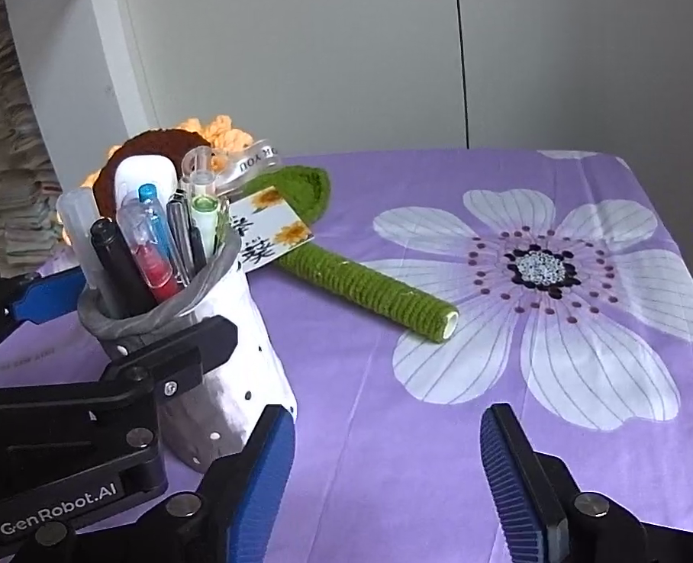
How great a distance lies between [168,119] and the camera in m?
0.75

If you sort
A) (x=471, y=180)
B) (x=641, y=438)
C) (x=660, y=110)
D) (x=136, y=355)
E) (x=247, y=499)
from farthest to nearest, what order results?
(x=660, y=110)
(x=471, y=180)
(x=641, y=438)
(x=136, y=355)
(x=247, y=499)

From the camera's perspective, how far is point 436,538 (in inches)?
6.51

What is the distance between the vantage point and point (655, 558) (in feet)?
0.19

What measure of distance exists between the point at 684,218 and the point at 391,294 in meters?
0.66

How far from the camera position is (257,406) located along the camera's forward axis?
0.639 ft

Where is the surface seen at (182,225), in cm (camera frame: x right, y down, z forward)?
(-5.7, -1.9, 15.5)

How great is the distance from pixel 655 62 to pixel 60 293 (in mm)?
718

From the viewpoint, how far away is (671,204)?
0.63m

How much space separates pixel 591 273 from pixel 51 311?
12.10 inches

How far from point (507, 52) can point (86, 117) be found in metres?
0.69

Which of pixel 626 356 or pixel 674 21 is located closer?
pixel 626 356

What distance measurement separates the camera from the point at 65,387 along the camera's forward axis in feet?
0.37

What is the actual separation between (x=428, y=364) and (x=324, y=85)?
0.54 m

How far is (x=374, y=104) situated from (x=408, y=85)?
0.06 metres

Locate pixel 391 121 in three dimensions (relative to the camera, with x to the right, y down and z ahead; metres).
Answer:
(0.065, -0.238, 0.672)

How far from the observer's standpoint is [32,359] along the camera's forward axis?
304 millimetres

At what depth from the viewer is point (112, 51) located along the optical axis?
64.0 centimetres

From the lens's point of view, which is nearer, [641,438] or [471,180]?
[641,438]

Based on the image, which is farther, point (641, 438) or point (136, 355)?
point (641, 438)

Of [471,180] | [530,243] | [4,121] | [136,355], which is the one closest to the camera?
[136,355]

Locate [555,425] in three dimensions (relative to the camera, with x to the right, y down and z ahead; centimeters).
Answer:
(9.6, 6.7, 19.7)

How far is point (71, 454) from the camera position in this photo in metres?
0.10
